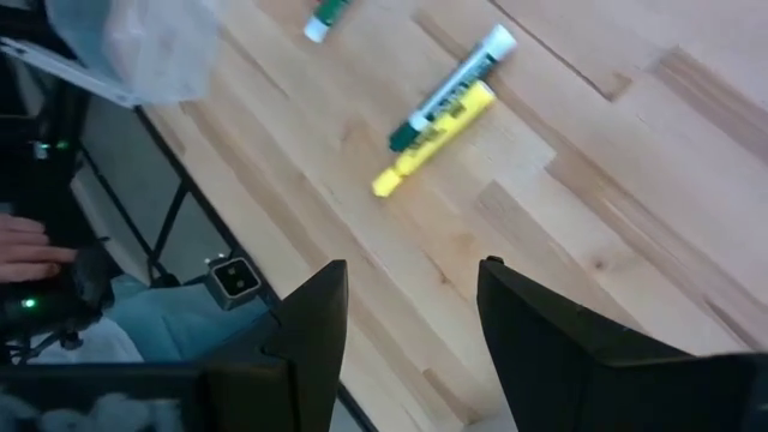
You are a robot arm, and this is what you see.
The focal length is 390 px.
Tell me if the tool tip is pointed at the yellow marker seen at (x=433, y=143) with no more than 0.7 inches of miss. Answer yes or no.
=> no
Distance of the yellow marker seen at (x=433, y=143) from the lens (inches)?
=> 11.9 inches
